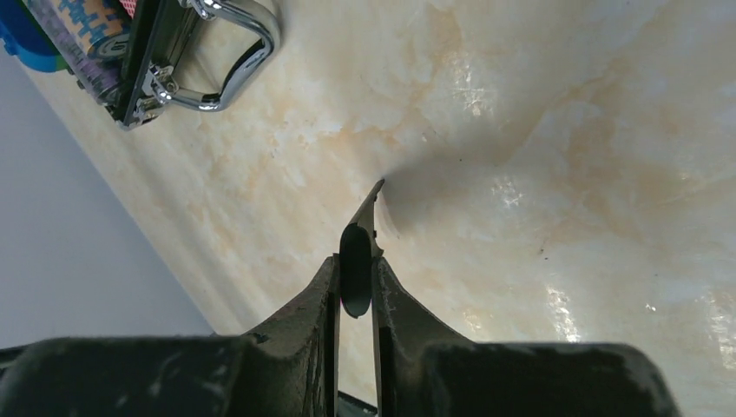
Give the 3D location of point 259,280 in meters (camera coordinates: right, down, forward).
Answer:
(-0.114, 0.072, 0.390)

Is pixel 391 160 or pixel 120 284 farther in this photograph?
pixel 120 284

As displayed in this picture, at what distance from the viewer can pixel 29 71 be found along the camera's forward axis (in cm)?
56.2

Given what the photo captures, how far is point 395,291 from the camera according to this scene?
0.104 m

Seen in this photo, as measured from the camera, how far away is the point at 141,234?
692 millimetres

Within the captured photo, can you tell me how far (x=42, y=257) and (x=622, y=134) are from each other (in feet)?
2.570

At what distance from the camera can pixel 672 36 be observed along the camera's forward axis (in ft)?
0.305

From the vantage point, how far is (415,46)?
0.139 meters

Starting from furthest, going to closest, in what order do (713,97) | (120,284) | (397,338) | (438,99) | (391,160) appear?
(120,284) > (391,160) > (438,99) > (713,97) > (397,338)

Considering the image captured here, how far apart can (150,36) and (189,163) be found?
0.563 feet

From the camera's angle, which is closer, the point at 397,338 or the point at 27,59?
the point at 397,338

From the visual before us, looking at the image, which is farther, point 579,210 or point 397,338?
point 579,210

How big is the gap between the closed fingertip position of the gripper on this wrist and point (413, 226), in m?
0.053

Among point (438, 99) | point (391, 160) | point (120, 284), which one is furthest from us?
point (120, 284)

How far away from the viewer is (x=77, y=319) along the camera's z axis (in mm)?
623

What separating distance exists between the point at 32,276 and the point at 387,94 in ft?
2.334

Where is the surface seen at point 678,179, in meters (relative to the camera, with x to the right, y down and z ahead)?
(0.090, -0.009, 0.108)

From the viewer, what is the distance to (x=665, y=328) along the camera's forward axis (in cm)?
13.5

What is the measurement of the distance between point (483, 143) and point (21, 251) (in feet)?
2.437

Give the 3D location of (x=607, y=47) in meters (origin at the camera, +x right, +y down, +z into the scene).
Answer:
(0.066, -0.045, 0.103)

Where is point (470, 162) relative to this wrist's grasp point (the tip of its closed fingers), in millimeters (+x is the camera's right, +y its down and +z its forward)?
(45, -40, 1)

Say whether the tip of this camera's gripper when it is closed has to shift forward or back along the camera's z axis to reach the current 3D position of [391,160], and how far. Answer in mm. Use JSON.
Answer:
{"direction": "forward", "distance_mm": 29}

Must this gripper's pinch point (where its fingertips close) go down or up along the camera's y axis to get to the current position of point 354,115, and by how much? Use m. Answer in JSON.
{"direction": "up", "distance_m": 0.065}

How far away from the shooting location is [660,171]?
0.110 m

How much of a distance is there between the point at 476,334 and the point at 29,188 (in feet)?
2.384

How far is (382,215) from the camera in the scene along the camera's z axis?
204mm
